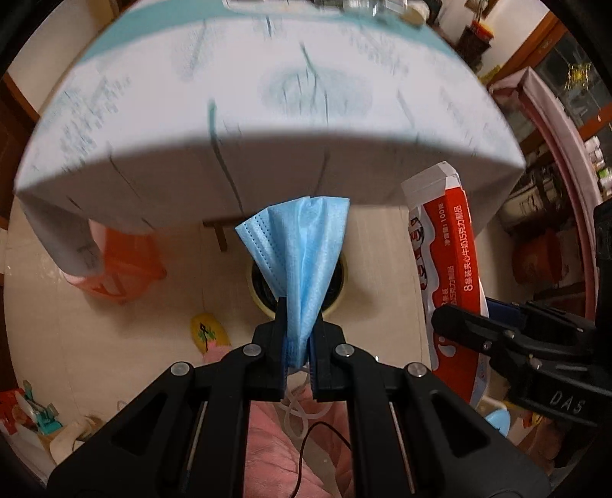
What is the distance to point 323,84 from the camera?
0.178m

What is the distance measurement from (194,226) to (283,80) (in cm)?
72.6

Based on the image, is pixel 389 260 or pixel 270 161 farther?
pixel 389 260

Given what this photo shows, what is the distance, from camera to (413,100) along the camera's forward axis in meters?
0.194

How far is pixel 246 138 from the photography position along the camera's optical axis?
15.6cm

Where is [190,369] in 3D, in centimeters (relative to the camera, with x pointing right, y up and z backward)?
(-3.9, -4.3, -6.8)

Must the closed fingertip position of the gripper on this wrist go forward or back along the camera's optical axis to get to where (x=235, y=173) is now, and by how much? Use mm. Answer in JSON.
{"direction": "forward", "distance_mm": 64}

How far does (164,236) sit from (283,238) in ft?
2.652

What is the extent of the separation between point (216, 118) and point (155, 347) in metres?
0.825

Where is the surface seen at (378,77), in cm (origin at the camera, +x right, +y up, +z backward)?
(8.0, 17.7, -19.4)

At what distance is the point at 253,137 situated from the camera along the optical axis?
157 mm

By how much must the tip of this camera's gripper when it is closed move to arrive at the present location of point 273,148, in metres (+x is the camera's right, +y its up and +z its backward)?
(-0.022, 0.109, -0.039)

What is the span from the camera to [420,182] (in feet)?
0.466

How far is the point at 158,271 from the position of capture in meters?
0.691

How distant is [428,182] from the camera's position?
0.450 ft

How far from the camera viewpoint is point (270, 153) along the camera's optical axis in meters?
0.176

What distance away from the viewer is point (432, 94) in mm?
205

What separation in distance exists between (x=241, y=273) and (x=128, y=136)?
2.206 feet

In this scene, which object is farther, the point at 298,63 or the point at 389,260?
the point at 389,260

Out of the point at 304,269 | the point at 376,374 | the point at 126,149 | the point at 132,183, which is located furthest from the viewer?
the point at 132,183

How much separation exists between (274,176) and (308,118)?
62 mm

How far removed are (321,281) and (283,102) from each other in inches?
5.70

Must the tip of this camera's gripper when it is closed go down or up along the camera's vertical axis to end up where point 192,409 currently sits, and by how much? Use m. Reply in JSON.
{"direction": "down", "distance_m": 0.020}

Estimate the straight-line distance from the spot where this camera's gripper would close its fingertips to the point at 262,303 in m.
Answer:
0.424

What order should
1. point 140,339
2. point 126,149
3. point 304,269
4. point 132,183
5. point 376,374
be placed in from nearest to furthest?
point 376,374
point 304,269
point 126,149
point 132,183
point 140,339

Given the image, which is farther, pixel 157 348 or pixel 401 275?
pixel 401 275

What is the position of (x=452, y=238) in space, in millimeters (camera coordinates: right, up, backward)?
(92, 5, -125)
